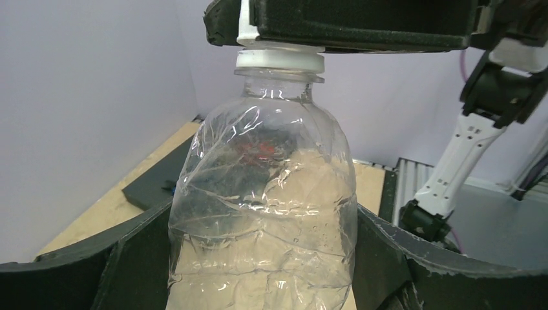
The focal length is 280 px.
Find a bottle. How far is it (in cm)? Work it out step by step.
Position in the image: (263, 219)
Edge pixels: (180, 175), (355, 180)
Size in the image = sqrt((355 - 180)^2 + (180 - 175)^2) = 175 px
True size: about 6.9 cm
Distance from the camera = focal length * true size / size in the image = 280 * 6.9 / 175 = 11.0 cm
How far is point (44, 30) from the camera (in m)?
0.54
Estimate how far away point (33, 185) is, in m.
0.59
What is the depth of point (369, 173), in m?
0.82
